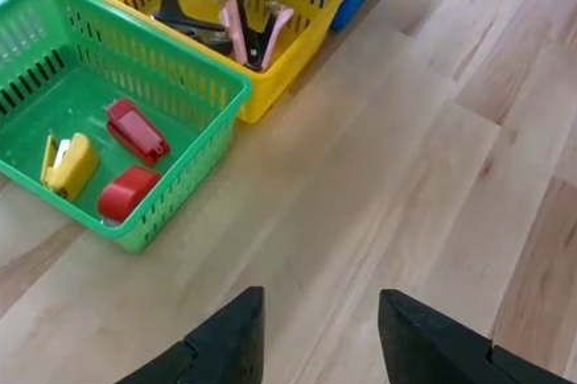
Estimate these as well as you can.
How far ahead along the tool axis is the green basket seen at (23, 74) from the TCP (centimetres)? Leave out the unit. -> 18.5
Is the yellow stapler less than 30 centimeters from where the fingers end? -> Yes
Determine whether the green basket is positioned to the right of the gripper in the frame. -> No
